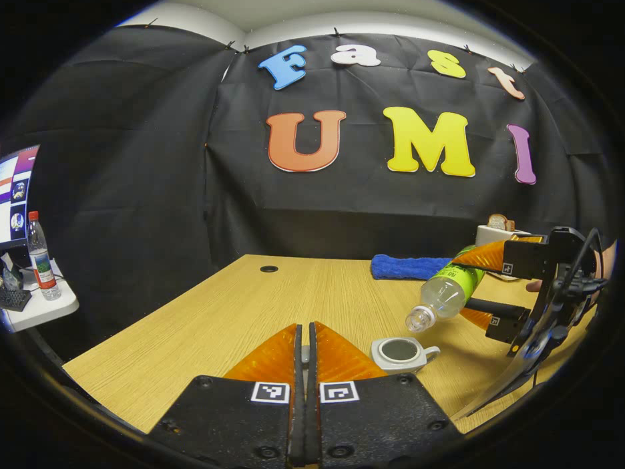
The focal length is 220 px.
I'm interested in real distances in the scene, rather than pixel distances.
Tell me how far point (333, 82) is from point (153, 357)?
107.0 cm

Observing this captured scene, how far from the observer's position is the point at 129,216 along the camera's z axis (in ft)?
1.674

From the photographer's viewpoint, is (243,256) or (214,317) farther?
(243,256)

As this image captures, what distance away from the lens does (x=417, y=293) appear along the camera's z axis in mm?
440

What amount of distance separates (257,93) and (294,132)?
1.022ft

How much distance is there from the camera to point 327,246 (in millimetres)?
749

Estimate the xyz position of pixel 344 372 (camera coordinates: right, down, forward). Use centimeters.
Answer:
(1.6, 7.4, 8.1)

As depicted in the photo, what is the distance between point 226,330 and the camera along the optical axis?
0.930 feet

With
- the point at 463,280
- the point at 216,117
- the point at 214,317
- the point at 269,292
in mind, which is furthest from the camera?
the point at 216,117

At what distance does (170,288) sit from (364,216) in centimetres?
77.1

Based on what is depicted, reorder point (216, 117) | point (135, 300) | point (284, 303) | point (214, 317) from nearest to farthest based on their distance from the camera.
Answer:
point (214, 317)
point (284, 303)
point (135, 300)
point (216, 117)

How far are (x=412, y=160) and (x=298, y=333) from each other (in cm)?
72.0

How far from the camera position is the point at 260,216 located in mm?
777

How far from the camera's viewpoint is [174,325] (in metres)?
0.268

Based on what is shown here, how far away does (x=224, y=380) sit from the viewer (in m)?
0.064

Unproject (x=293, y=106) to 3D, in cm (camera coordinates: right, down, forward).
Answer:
(-7.1, -58.9, 71.9)

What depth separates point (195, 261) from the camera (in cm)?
74.9

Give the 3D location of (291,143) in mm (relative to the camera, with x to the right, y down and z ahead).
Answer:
(-76, -385, 732)

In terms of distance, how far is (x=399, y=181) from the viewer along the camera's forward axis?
25.90 inches

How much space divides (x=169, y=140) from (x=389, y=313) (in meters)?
0.913

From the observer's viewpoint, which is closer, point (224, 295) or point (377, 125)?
point (224, 295)

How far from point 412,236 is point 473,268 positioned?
0.515 metres
